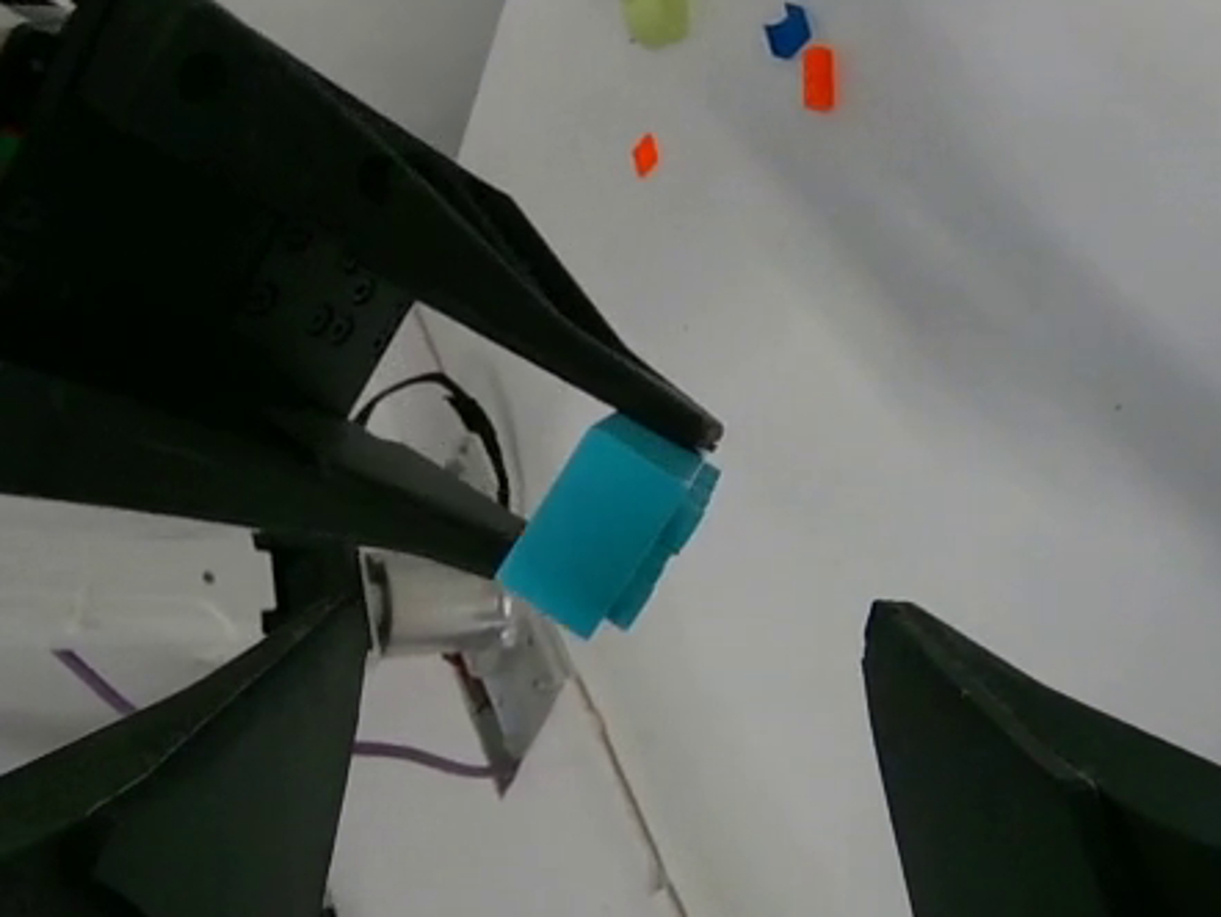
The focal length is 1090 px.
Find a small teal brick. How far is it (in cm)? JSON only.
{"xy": [628, 501], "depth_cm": 17.8}
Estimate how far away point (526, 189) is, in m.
0.669
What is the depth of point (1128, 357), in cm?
32.7
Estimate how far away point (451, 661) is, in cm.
74.3
